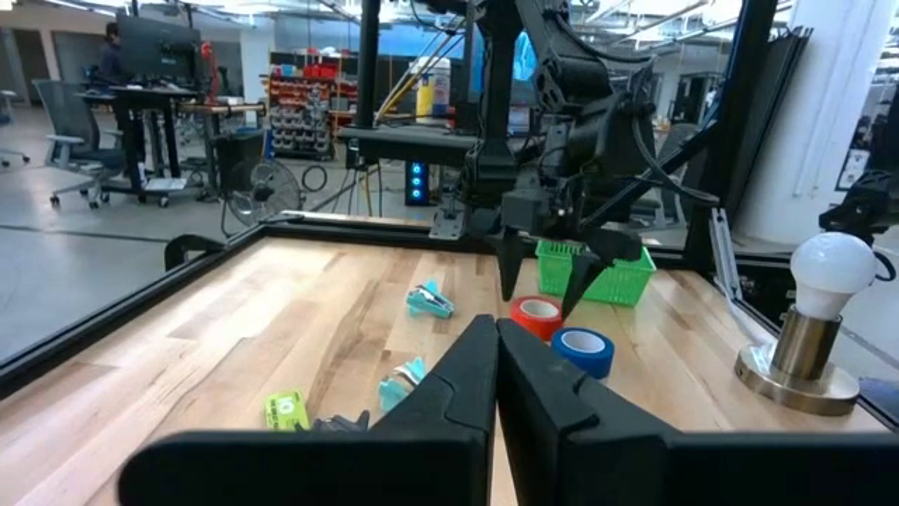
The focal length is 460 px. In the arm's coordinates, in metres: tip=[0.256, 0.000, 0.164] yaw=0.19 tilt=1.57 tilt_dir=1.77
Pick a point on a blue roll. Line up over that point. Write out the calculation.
Blue roll: at (582, 345)
Spot straight below the gripper: below the image
Offset right in the image ≈ 0.130 m
Offset up in the image ≈ 0.310 m
Image right, in the arm's axes = (cos(yaw), sin(yaw)) = (cos(0.19), sin(0.19)) = (0.982, 0.189)
Image up, in the arm's axes = (-sin(yaw), cos(yaw)) = (-0.189, 0.982)
Move = offset right · image right + offset up · image up = 0.130 · (0.982, 0.189) + 0.310 · (-0.189, 0.982) = (0.069, 0.329) m
New position = tip + move = (0.256, 0.000) + (0.069, 0.329) = (0.325, 0.329) m
Distance to move = √(0.069² + 0.329²) = 0.336 m
Lined up to begin with (within 0.02 m)? 0.336 ≥ 0.02, so no
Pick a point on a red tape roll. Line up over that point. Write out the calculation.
Red tape roll: at (535, 311)
Spot straight below the gripper: below the image
Offset right in the image ≈ 0.094 m
Offset up in the image ≈ 0.383 m
Image right, in the arm's axes = (cos(yaw), sin(yaw)) = (cos(0.19), sin(0.19)) = (0.982, 0.189)
Image up, in the arm's axes = (-sin(yaw), cos(yaw)) = (-0.189, 0.982)
Move = offset right · image right + offset up · image up = 0.094 · (0.982, 0.189) + 0.383 · (-0.189, 0.982) = (0.020, 0.394) m
New position = tip + move = (0.256, 0.000) + (0.020, 0.394) = (0.276, 0.394) m
Distance to move = √(0.020² + 0.394²) = 0.395 m
Lined up to begin with (within 0.02 m)? 0.395 ≥ 0.02, so no
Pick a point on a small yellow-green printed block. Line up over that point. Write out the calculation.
Small yellow-green printed block: at (285, 408)
Spot straight below the gripper: below the image
Offset right in the image ≈ -0.133 m
Offset up in the image ≈ 0.198 m
Image right, in the arm's axes = (cos(yaw), sin(yaw)) = (cos(0.19), sin(0.19)) = (0.982, 0.189)
Image up, in the arm's axes = (-sin(yaw), cos(yaw)) = (-0.189, 0.982)
Move = offset right · image right + offset up · image up = -0.133 · (0.982, 0.189) + 0.198 · (-0.189, 0.982) = (-0.168, 0.169) m
New position = tip + move = (0.256, 0.000) + (-0.168, 0.169) = (0.088, 0.169) m
Distance to move = √((-0.168)² + 0.169²) = 0.238 m
Lined up to begin with (within 0.02 m)? 0.238 ≥ 0.02, so no
